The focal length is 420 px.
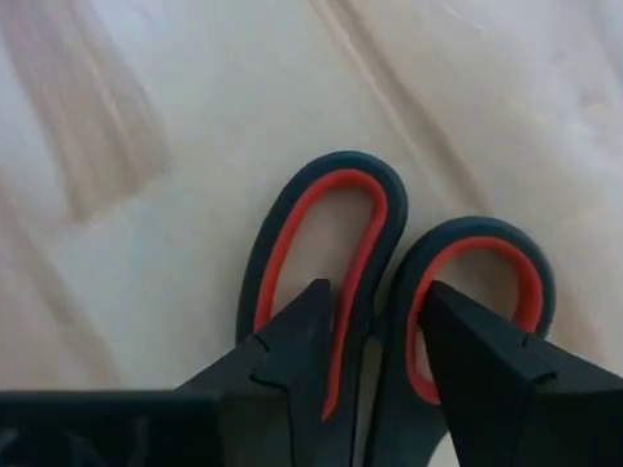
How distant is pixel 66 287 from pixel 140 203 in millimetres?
24

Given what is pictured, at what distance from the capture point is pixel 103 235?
82 millimetres

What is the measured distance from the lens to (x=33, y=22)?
85 mm

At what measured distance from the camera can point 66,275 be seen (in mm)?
87

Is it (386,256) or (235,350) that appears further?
(386,256)

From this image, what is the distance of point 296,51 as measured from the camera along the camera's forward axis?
8.6 centimetres

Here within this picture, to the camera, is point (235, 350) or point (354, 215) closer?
point (235, 350)

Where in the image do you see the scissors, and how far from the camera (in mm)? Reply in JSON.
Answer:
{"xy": [399, 297], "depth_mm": 94}

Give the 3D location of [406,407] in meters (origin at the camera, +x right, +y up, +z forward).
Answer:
(0.020, -0.037, 0.088)

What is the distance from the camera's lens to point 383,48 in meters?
0.09

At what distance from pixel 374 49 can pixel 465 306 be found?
0.06 metres

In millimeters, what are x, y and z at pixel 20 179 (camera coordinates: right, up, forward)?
(-55, 10, 85)

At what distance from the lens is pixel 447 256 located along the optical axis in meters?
0.09

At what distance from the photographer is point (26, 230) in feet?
0.28

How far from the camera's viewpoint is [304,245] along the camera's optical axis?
91 millimetres

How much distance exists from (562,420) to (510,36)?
0.07 m

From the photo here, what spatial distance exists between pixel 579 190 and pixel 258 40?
0.07 metres
